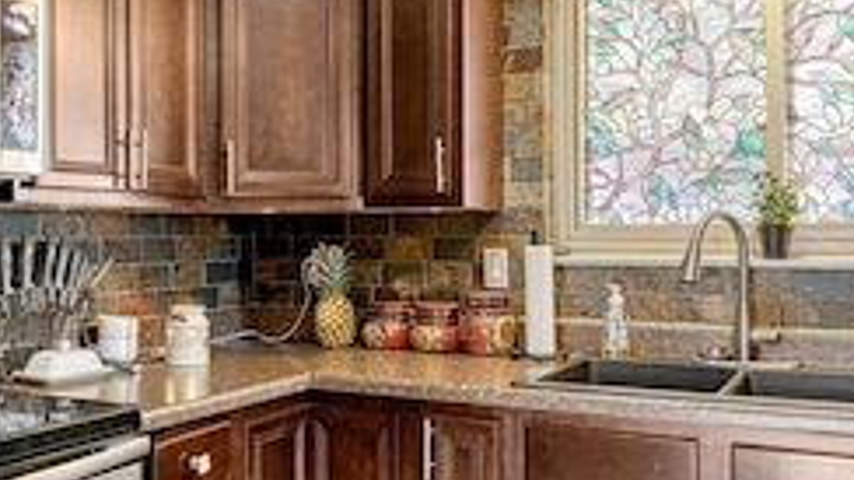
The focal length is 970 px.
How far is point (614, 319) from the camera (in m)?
2.682
